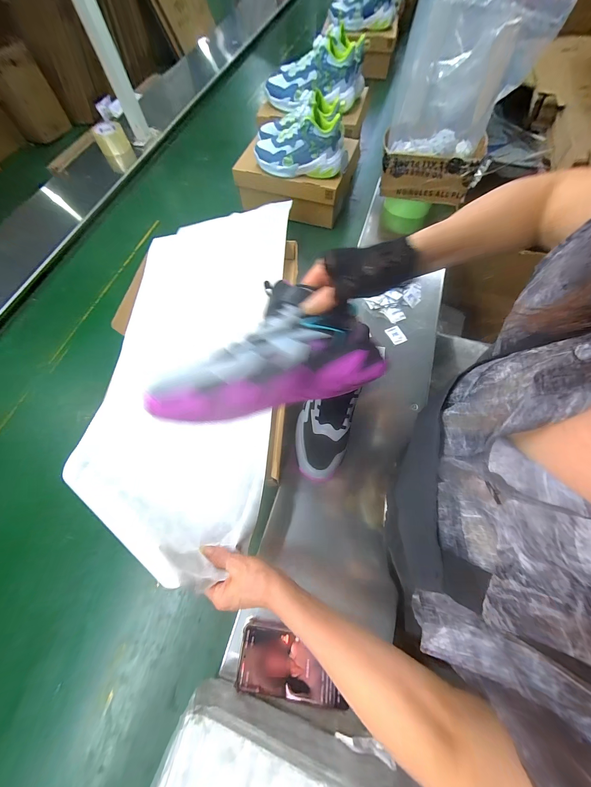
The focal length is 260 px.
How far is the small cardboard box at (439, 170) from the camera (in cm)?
69.6
